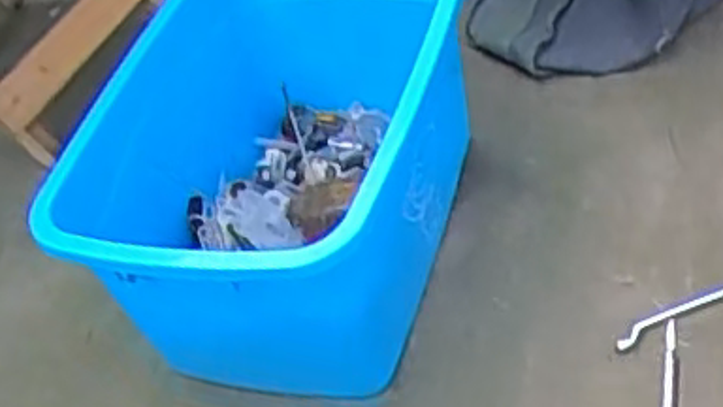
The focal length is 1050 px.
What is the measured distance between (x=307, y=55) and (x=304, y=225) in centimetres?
29.0

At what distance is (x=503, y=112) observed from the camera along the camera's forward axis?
1.061 m

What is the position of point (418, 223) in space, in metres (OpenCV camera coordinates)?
(0.048, 0.016, 0.875)

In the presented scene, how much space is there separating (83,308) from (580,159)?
0.501 metres

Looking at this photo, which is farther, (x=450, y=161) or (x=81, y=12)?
(x=81, y=12)

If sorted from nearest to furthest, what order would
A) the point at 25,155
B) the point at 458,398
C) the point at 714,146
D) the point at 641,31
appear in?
the point at 458,398, the point at 714,146, the point at 641,31, the point at 25,155

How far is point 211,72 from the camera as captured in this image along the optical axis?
3.424ft

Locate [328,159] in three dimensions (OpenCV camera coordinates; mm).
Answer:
(-33, -44, 1048)

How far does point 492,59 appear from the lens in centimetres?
111.6

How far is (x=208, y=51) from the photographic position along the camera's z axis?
1031mm

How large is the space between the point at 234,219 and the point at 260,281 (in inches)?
2.67

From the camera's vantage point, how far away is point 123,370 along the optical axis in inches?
37.63

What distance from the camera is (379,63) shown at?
1033 millimetres

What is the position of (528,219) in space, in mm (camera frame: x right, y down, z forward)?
(154, 15, 963)

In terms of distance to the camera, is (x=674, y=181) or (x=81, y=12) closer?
(x=674, y=181)

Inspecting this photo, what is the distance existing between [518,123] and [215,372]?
389 mm

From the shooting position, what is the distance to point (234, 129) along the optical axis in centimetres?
108.3

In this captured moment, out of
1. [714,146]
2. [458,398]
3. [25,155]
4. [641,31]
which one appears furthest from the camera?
[25,155]

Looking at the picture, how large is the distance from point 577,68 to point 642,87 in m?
0.075

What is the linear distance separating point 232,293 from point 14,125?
48.4 cm

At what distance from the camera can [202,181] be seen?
1.103 metres

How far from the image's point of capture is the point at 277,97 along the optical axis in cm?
106.0

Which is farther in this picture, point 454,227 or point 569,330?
point 454,227
